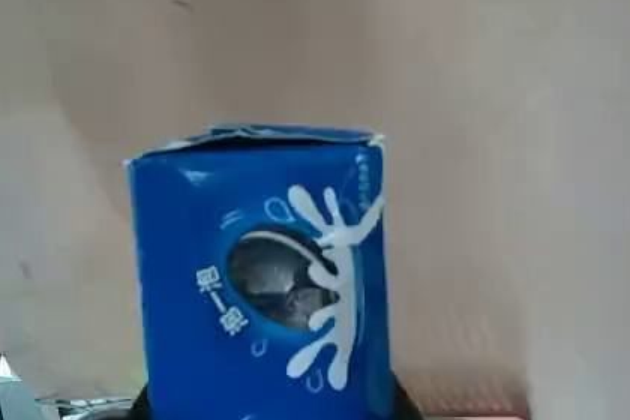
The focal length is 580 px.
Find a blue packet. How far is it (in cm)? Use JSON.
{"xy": [258, 227], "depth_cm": 10.0}
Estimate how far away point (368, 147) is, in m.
0.098
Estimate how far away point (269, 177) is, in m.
0.099
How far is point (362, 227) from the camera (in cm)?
9.9
